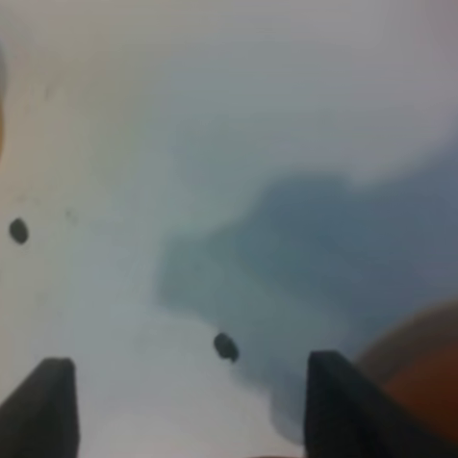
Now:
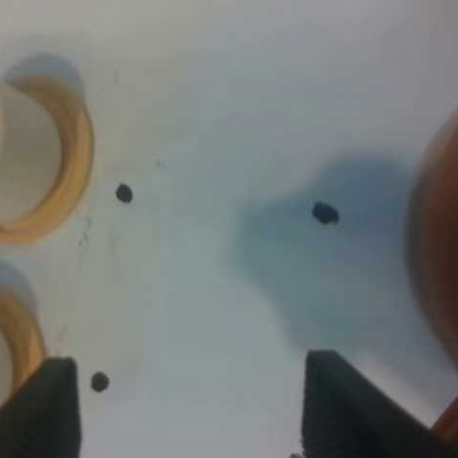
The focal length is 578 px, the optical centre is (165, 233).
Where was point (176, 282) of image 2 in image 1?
[48, 355]
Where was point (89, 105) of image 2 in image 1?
[7, 105]
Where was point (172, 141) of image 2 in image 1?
[90, 194]
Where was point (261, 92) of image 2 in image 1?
[203, 182]
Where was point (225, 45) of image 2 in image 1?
[182, 107]
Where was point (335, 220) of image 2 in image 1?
[233, 358]
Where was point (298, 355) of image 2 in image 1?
out of view
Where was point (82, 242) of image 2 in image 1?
out of view
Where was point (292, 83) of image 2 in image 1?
[239, 187]
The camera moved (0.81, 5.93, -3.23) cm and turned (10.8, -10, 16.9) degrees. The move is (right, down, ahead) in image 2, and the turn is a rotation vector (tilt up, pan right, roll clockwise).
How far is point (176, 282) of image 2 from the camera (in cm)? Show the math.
In image 1: (48, 355)
Lens distortion: small
Without the rotation = (48, 355) rotated by (-10.8, 10, -16.9) degrees = (204, 487)
Shift in y = 487 - 282 = 205 px
Pixels from centre = 487 - 233 = 254 px
Depth = (focal length * move down - pixels from centre * move ahead) / shift = (578 * 5.93 - 254 * (-3.23)) / 205 = (3427.54 - (-820.42)) / 205 = 4247.96 / 205 = 20.7 cm
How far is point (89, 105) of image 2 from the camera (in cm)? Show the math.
In image 1: (7, 105)
Lens distortion: small
Without the rotation = (7, 105) rotated by (-10.8, 10, -16.9) degrees = (99, 251)
Shift in y = 251 - 105 = 146 px
Pixels from centre = 251 - 233 = 18 px
Depth = (focal length * move down - pixels from centre * move ahead) / shift = (578 * 5.93 - 18 * (-3.23)) / 146 = (3427.54 - (-58.14)) / 146 = 3485.68 / 146 = 23.9 cm
